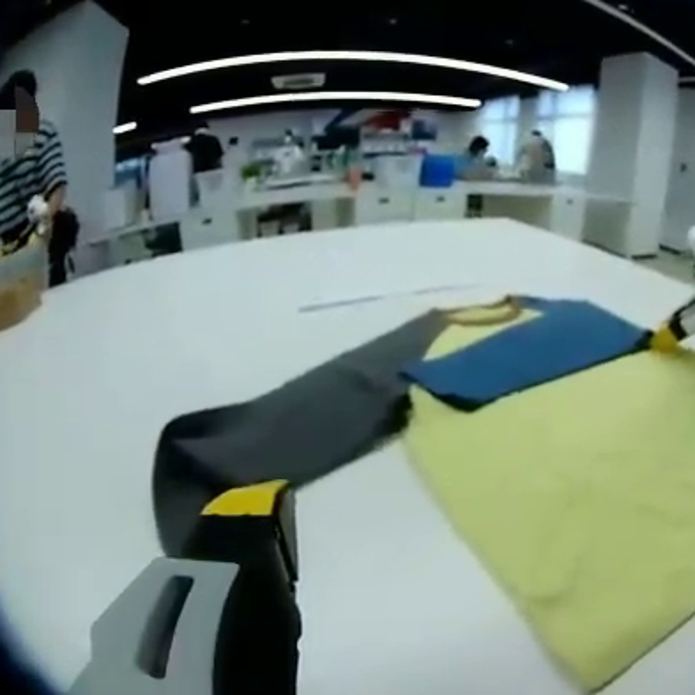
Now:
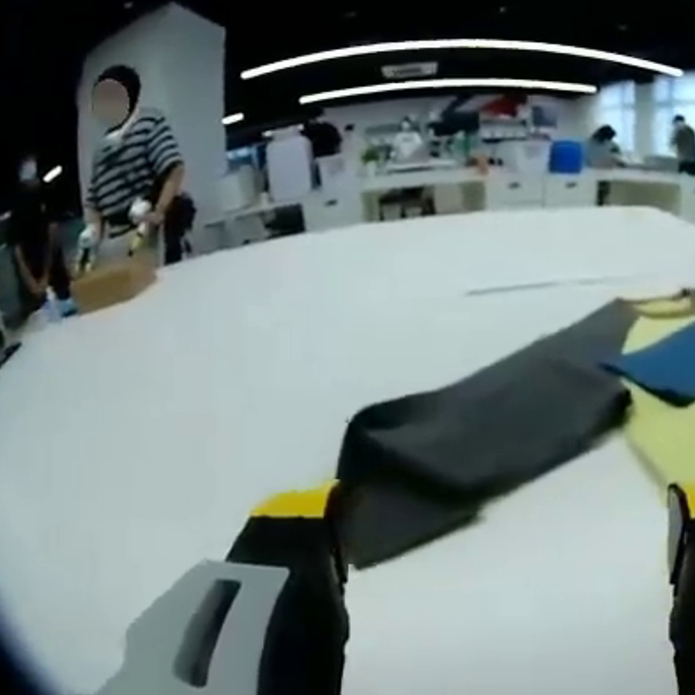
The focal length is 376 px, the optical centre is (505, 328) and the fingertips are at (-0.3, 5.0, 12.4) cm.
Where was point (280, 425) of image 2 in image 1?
[124, 440]
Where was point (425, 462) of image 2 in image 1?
[222, 469]
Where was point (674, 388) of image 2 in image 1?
[460, 393]
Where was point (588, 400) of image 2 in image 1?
[372, 407]
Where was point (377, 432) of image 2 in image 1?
[187, 441]
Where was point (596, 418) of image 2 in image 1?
[376, 424]
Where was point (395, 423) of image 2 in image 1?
[203, 433]
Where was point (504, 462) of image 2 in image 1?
[289, 468]
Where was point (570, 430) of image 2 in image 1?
[352, 436]
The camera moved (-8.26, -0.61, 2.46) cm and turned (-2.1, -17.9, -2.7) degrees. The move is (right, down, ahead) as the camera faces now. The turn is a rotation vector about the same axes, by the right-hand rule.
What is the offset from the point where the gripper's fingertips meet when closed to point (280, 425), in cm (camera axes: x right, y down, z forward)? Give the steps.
In image 1: (124, 440)
Lens distortion: too large to triangulate
Estimated depth ≈ 26.8 cm
Right of the camera ≈ -19.0 cm
Down from the camera ≈ 8.1 cm
From the fingertips = (right, down, depth) - fingertips = (-19.0, 8.1, 26.8) - (-0.3, 5.0, 12.4) = (-18.7, 3.1, 14.4) cm
Would the fingertips close on that exact spot? no
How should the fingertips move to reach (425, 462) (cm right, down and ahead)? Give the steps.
In image 1: (222, 469)
Lens distortion: too large to triangulate
Estimated depth ≈ 22.9 cm
Right of the camera ≈ -5.2 cm
Down from the camera ≈ 8.7 cm
From the fingertips = (right, down, depth) - fingertips = (-5.2, 8.7, 22.9) - (-0.3, 5.0, 12.4) = (-4.9, 3.7, 10.5) cm
Would the fingertips close on that exact spot? no
